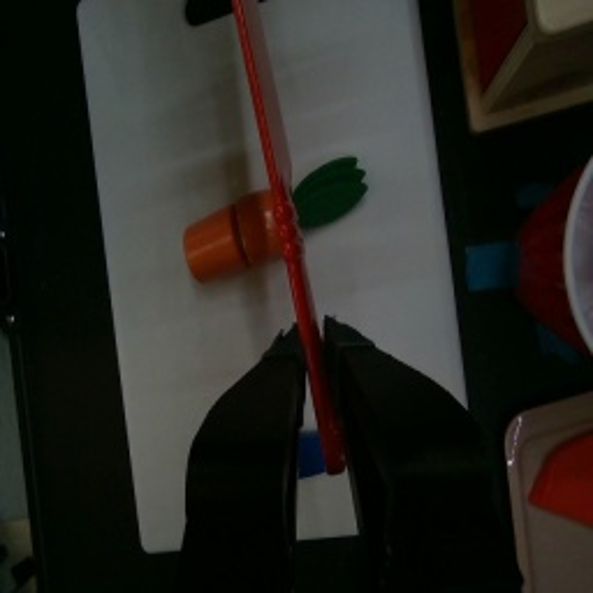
Of the point at (17, 346) and the point at (480, 415), the camera is farther from the point at (17, 346).
Of the point at (107, 378) and the point at (434, 56), the camera is farther from the point at (107, 378).
Measured from the camera, the white board located at (163, 93) is 29 cm away.
The distance from the camera to the point at (353, 91) comes out to 26 cm.
From the viewpoint of this photo, the point at (462, 290) is 25 cm away.
In this image, the depth of the point at (267, 306) is roughly 27 cm.
